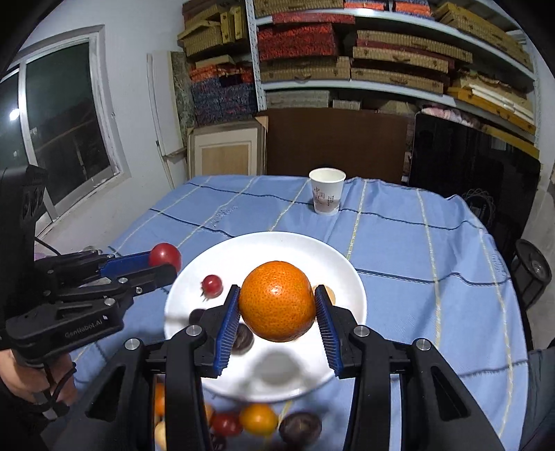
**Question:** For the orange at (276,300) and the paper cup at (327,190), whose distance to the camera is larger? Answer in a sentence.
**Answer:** For the orange at (276,300) versus the paper cup at (327,190), the deeper object is the paper cup.

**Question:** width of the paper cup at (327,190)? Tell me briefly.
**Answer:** The paper cup at (327,190) measures 6.2 centimetres across.

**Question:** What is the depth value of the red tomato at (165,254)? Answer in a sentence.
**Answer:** Looking through the camera, the red tomato at (165,254) is about 15.9 centimetres away.

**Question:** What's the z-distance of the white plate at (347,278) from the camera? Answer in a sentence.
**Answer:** Looking through the camera, the white plate at (347,278) is about 27.0 centimetres away.

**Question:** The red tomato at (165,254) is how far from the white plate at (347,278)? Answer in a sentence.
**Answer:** The estimated distance from the red tomato at (165,254) to the white plate at (347,278) is 21.9 centimetres.

